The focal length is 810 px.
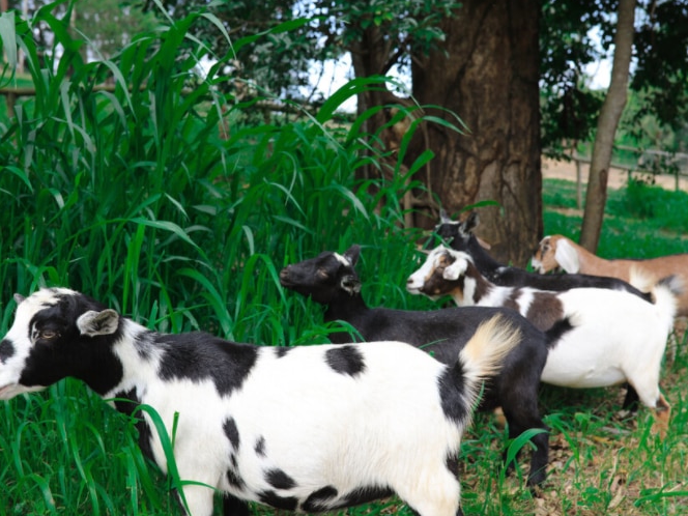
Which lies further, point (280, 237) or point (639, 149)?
point (639, 149)

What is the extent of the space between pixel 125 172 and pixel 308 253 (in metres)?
1.09

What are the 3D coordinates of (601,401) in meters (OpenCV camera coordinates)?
(1.54, 0.86, 4.81)

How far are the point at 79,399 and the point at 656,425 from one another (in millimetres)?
3015

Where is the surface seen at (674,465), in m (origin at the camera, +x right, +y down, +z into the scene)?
(1.58, 1.00, 3.85)

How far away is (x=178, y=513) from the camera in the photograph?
2.78 meters

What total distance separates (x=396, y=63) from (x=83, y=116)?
12.1 feet

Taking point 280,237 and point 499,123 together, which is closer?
point 280,237

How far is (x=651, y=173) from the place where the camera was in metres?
9.41

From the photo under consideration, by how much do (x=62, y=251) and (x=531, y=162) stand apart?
413 centimetres

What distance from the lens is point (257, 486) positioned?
2.52 meters

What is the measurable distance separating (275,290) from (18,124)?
1.27 meters

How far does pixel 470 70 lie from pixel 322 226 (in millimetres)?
2644

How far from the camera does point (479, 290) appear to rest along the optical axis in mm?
4407

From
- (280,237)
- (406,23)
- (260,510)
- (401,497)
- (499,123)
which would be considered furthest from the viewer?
(499,123)

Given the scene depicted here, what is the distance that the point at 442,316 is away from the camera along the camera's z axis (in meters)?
3.66

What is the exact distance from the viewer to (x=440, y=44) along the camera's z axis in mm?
6057

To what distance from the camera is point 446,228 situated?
17.0 ft

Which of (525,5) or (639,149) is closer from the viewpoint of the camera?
(525,5)

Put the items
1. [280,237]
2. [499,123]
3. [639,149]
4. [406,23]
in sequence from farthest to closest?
[639,149]
[499,123]
[406,23]
[280,237]

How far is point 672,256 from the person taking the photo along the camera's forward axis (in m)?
5.78

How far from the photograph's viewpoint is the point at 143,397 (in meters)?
2.60

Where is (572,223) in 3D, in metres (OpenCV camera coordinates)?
(3.32, -0.50, 11.70)
